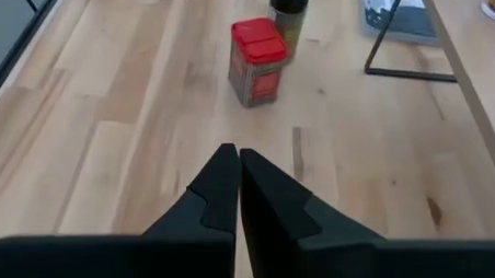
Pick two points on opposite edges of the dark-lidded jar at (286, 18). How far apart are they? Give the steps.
Physical size ~ 4.0 cm
Edge pixels: (269, 14), (302, 22)
Apparent size = sqrt((302 - 269)**2 + (22 - 14)**2) = 34 px
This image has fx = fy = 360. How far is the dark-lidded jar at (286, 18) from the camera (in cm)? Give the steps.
Distance from the camera = focal length * physical size / apparent size = 360 * 4.0 / 34 = 42.4 cm
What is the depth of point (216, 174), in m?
0.084
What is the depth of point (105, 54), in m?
0.485
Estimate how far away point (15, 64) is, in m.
0.473
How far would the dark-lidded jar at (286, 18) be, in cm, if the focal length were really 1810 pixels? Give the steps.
Distance from the camera = focal length * physical size / apparent size = 1810 * 4.0 / 34 = 212.9 cm
